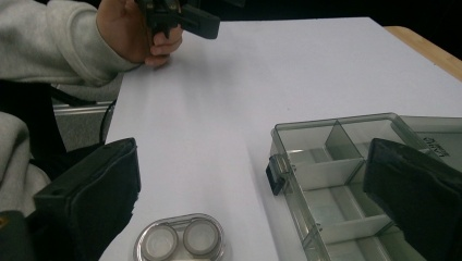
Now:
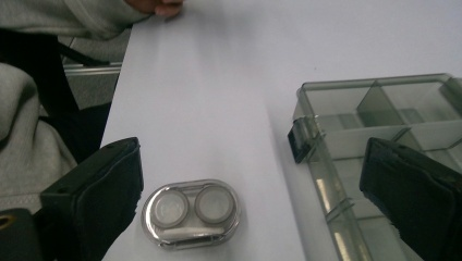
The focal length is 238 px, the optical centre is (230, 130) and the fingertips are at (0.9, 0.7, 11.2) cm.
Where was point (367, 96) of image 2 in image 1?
[332, 133]
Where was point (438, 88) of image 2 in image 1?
[390, 124]
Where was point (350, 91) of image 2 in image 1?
[317, 130]
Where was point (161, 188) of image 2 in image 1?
[152, 224]
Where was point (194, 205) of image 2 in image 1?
[183, 238]
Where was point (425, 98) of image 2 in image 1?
[381, 133]
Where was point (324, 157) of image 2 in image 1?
[296, 189]
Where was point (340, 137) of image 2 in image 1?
[311, 170]
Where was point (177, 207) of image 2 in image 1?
[166, 241]
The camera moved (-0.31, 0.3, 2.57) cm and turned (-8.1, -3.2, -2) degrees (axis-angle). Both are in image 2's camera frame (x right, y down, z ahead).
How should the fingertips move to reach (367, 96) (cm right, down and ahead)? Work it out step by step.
Same point in image 1: (332, 133)
Lens distortion: small
With the camera's turn undone = (332, 133) rotated by (8.1, 3.2, 2) degrees = (349, 103)
Disparity in x = 349 - 367 = -18 px
Pixels from centre = 349 - 230 = 119 px
Depth = (focal length × move right - pixels from centre × move ahead) / disparity = (238 × (-0.31) - 119 × 2.57) / (-18) = (-73.78 - 305.83) / (-18) = -379.61 / (-18) = 21.1 cm
Right of the camera ≈ 12.3 cm
Down from the camera ≈ -3.1 cm
From the fingertips = (right, down, depth) - fingertips = (12.3, -3.1, 21.1) - (0.9, 0.7, 11.2) = (11.4, -3.8, 9.9) cm
If I closed now, would that point be between the fingertips? no
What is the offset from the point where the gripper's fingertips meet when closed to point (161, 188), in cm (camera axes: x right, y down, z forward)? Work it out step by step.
Same point in image 1: (152, 224)
Lens distortion: small
With the camera's turn undone = (152, 224) rotated by (8.1, 3.2, 2) degrees = (167, 183)
Disparity in x = 167 - 161 = 6 px, too small to triangulate
Estimated depth ≈ 16.4 cm
Right of the camera = (x - centre x) × depth / focal length = (161 - 230) × 16.4 / 238 = -4.8 cm
Down from the camera = (y - centre y) × depth / focal length = (188 - 130) × 16.4 / 238 = 4.0 cm
From the fingertips = (right, down, depth) - fingertips = (-4.8, 4.0, 16.4) - (0.9, 0.7, 11.2) = (-5.7, 3.3, 5.2) cm
If I closed now, would that point be between the fingertips? no
